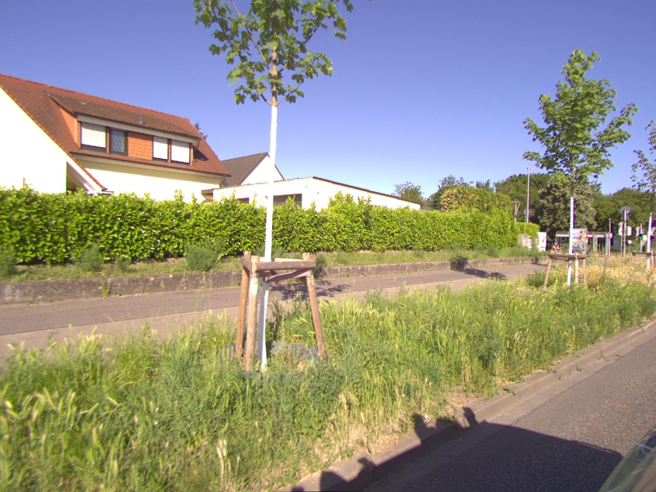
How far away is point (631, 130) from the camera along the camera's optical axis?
9.00m

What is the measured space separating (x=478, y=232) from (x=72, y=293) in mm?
19551

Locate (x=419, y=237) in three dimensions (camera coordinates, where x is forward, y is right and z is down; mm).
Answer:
(17836, 3992, -375)

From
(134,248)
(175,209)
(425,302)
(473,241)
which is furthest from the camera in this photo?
(473,241)

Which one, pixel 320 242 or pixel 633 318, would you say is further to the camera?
pixel 320 242

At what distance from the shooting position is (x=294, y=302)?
7.45 metres

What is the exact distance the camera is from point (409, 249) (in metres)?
17.5

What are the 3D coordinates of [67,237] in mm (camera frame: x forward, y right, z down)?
(7960, -5148, -170)

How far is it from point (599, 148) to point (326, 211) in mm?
7634

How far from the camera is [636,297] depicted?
8.13m

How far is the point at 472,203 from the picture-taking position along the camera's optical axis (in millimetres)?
24928

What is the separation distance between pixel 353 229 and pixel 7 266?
32.8ft

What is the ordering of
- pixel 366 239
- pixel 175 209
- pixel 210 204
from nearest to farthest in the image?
pixel 175 209 < pixel 210 204 < pixel 366 239

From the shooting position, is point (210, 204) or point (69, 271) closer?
point (69, 271)

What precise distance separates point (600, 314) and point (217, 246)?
25.4ft

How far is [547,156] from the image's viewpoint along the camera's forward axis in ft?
32.2

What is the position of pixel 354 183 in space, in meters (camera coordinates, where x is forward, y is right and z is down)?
(16.92, 1.12, -2.50)

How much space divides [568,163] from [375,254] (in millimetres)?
6291

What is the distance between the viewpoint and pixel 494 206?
27.0 meters

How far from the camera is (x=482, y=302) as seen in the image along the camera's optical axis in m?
6.96

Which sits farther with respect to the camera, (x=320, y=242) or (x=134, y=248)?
(x=320, y=242)

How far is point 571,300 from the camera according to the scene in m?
7.64

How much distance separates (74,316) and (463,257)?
48.9 ft
